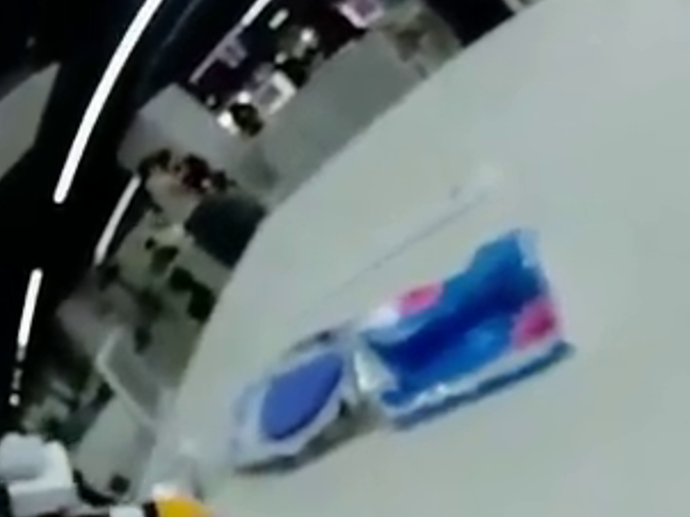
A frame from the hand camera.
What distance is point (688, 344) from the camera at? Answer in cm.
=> 16.4 centimetres
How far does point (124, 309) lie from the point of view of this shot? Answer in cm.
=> 464.8 centimetres
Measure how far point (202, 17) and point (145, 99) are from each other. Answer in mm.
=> 963 millimetres
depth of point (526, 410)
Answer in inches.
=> 8.4 inches
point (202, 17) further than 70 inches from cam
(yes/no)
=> yes
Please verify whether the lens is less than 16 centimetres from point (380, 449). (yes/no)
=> no
